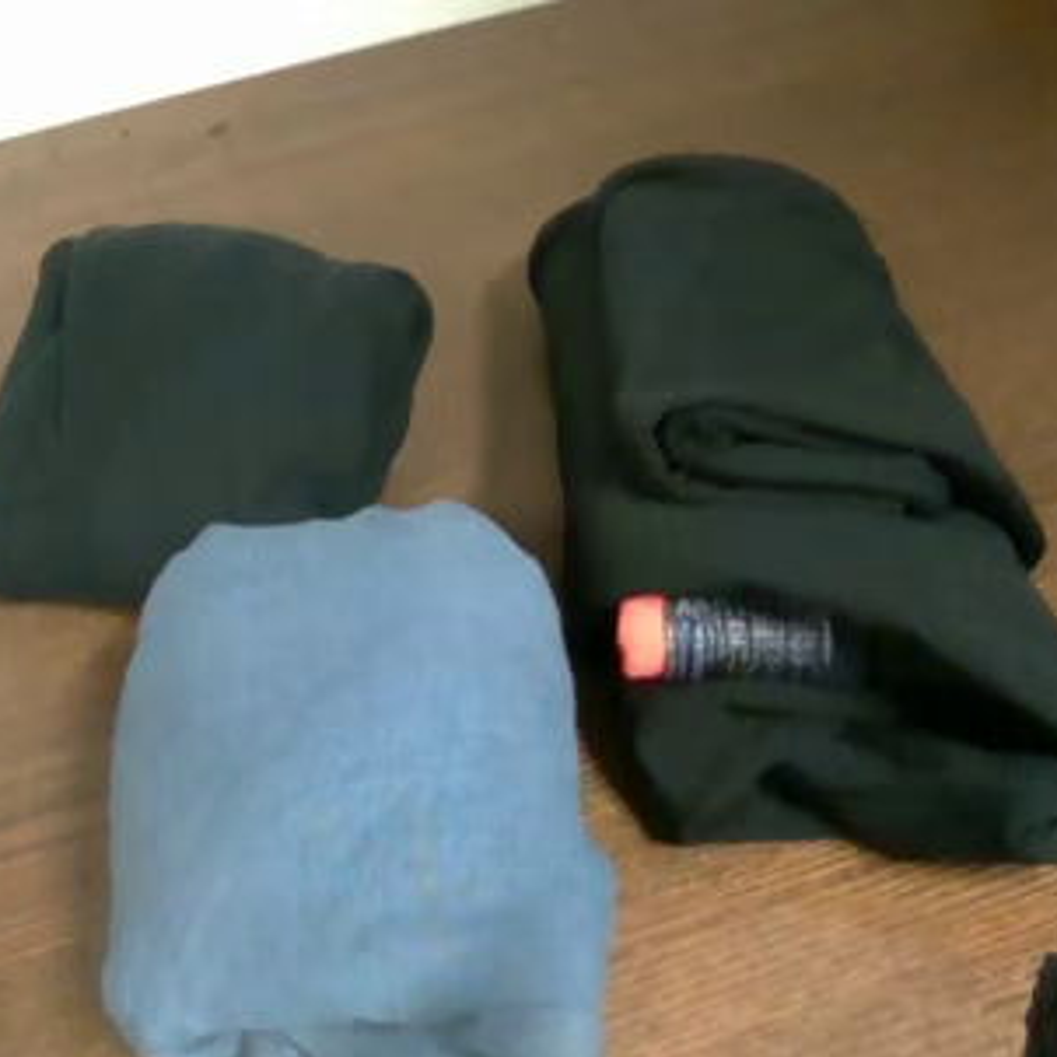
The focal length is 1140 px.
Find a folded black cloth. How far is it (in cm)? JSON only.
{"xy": [180, 400], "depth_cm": 29.9}
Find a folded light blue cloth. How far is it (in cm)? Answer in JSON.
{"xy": [337, 806], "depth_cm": 19.3}
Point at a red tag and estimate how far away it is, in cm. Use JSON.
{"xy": [645, 638], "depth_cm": 24.5}
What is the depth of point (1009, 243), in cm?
40.0
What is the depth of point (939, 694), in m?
0.234
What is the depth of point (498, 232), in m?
0.442
